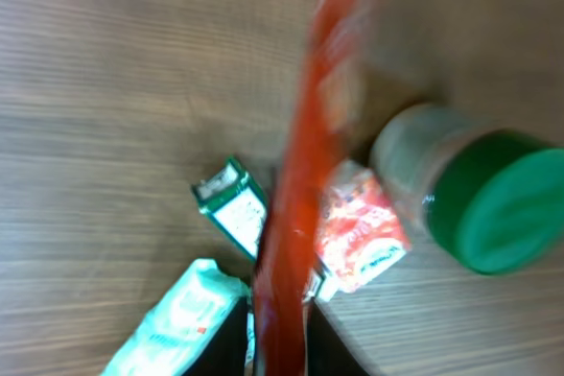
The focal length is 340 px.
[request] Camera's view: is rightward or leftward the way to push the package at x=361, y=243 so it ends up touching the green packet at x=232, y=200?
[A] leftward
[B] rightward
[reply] [A]
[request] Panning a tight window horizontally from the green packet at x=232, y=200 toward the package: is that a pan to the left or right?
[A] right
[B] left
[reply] [A]
